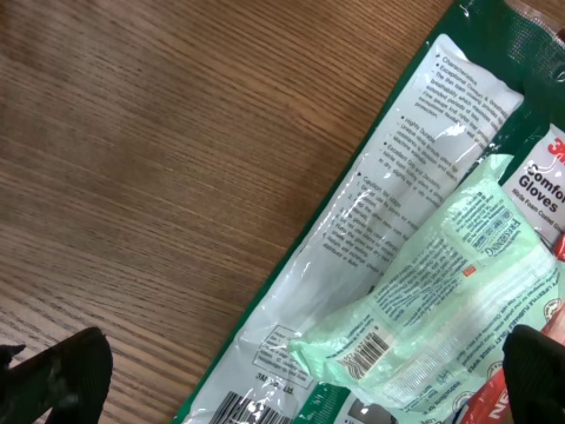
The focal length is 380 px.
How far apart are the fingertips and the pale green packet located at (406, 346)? 8.3 centimeters
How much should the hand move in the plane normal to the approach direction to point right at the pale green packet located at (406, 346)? right 4.2 centimeters, down 5.1 centimeters
